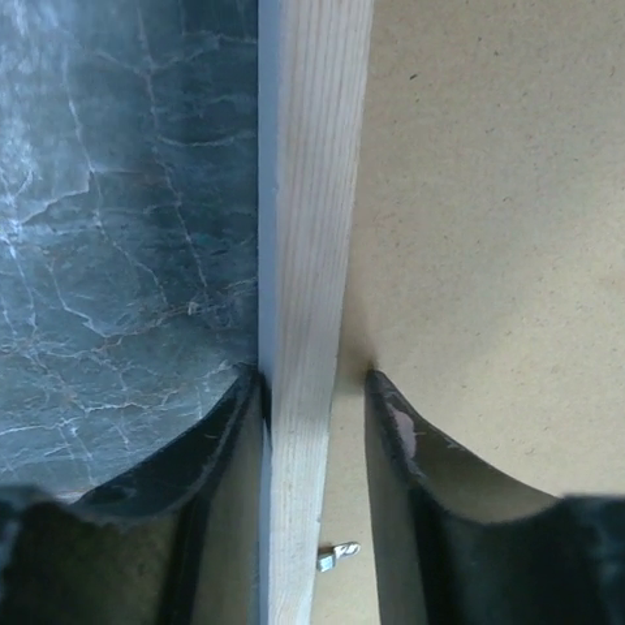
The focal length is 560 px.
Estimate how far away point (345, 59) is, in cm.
10.5
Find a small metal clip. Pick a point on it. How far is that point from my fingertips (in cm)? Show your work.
Where the fingertips would meet: at (315, 385), depth ~ 14.9 cm
Small metal clip: at (347, 550), depth ~ 20.9 cm
Forward = object depth - fingertip depth = 20.9 - 14.9 = 6.0 cm
Right of the fingertips ~ 1.1 cm
Down from the fingertips ~ 6.9 cm
Distance = sqrt(forward**2 + right**2 + down**2) = sqrt(6.0**2 + 1.1**2 + 6.9**2) = 9.2 cm
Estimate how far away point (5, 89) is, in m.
0.099
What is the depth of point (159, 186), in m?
0.116
